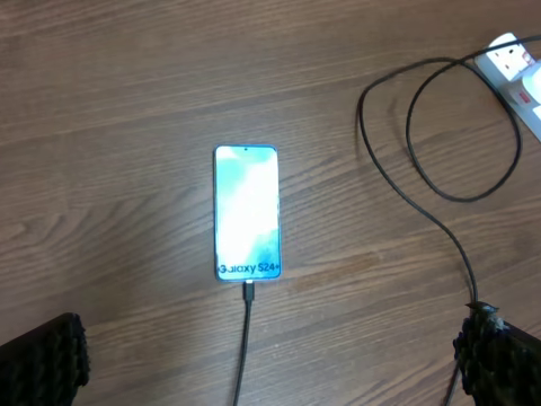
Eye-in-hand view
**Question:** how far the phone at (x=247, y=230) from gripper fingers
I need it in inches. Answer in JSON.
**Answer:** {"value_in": 13.1}

